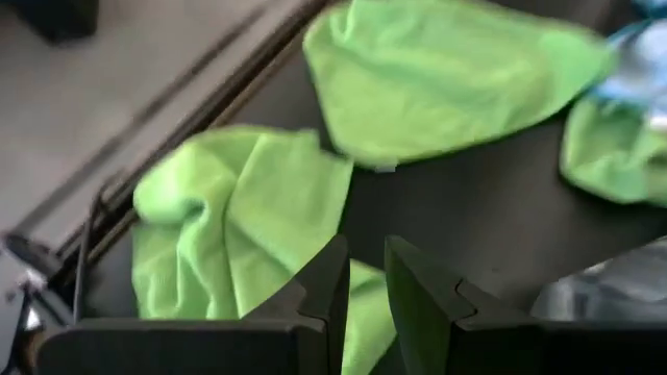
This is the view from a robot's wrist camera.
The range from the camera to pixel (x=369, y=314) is 25 centimeters.
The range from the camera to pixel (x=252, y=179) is 31 centimeters.
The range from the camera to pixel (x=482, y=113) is 34 centimeters.
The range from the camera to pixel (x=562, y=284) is 25 centimeters.
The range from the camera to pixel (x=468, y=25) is 36 centimeters.
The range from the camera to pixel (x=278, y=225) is 29 centimeters.
